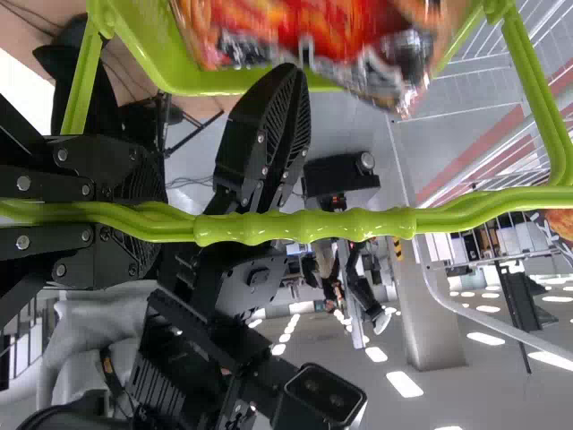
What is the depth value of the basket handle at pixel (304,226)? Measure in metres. about 0.150 metres
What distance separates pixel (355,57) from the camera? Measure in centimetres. about 25.1 centimetres
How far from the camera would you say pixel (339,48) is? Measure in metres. about 0.250 metres
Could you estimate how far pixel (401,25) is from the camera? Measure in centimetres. about 23.2 centimetres
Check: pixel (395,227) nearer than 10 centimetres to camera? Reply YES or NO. NO
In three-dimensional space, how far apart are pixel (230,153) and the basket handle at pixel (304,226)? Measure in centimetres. about 7.6 centimetres
